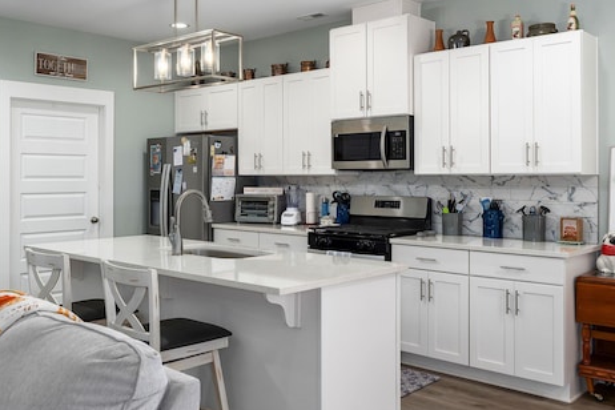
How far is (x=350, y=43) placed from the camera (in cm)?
482

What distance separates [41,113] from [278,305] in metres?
3.68

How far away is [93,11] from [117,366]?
14.0ft

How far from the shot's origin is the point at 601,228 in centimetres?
404

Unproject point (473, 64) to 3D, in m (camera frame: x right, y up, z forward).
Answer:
(1.10, 0.93, 4.27)

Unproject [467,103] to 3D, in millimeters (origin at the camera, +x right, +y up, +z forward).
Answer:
(1073, 681, 4298)

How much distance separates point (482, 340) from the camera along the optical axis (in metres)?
3.97

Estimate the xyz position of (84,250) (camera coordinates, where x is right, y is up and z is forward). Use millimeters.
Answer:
(-1257, -259, 3558)

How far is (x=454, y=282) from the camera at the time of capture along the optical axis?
408 cm

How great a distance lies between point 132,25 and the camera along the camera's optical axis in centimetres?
551

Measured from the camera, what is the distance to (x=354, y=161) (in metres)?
4.85

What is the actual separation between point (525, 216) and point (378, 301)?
1.74 metres

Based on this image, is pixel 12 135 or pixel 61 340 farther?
pixel 12 135

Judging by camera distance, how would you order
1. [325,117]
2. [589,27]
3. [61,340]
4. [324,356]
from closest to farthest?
[61,340], [324,356], [589,27], [325,117]

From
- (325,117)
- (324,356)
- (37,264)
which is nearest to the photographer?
(324,356)

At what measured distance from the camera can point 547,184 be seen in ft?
14.0

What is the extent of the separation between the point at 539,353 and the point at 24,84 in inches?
175

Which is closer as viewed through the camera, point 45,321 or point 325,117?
point 45,321

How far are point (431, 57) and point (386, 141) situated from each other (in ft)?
2.17

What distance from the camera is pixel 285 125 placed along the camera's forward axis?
5.48m

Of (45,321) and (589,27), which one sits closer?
(45,321)

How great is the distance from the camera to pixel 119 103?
5.92 meters

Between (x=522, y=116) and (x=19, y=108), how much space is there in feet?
13.1
